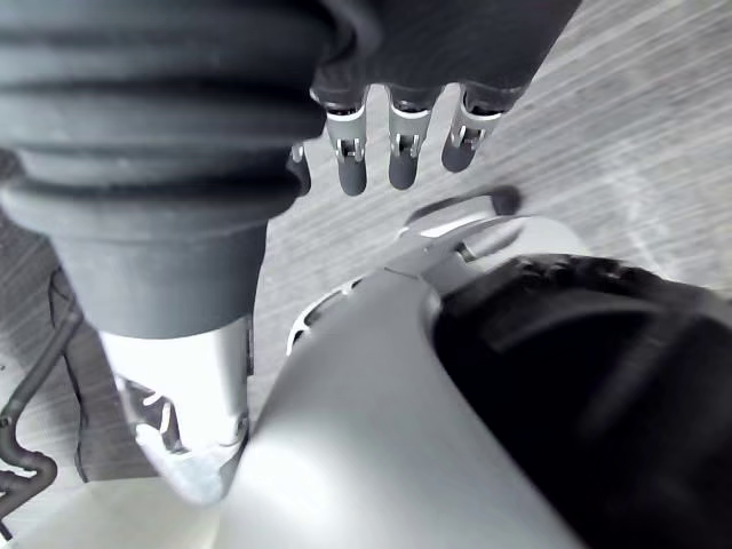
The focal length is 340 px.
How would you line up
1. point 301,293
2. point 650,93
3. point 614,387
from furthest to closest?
point 301,293
point 650,93
point 614,387

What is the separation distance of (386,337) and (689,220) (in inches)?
24.00

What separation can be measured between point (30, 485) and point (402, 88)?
113.6 centimetres

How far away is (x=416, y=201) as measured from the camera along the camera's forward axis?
60.7cm

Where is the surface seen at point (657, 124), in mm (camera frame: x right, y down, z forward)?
(403, -219, 453)

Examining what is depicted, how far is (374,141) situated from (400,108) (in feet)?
1.667

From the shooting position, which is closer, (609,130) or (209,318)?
(209,318)

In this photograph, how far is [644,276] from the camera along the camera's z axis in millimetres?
159

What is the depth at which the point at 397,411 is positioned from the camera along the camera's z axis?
0.065 meters

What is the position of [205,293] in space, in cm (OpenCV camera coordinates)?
(-2.7, 0.1, 6.1)

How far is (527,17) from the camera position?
72 millimetres

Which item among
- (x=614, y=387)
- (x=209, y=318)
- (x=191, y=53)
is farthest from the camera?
(x=614, y=387)

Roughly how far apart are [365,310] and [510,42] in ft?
0.233

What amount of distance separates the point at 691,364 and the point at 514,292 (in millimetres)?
69

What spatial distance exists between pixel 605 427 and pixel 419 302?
0.195ft

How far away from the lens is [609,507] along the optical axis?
7.7 cm

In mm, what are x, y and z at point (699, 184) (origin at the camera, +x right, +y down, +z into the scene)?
(464, -139, 455)

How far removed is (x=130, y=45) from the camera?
0.037 metres

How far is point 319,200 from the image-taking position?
0.680 metres

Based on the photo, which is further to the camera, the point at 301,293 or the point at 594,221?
the point at 301,293

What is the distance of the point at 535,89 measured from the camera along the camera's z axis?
19.33 inches

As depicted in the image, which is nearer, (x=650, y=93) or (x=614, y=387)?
(x=614, y=387)

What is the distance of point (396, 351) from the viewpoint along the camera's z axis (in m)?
0.078
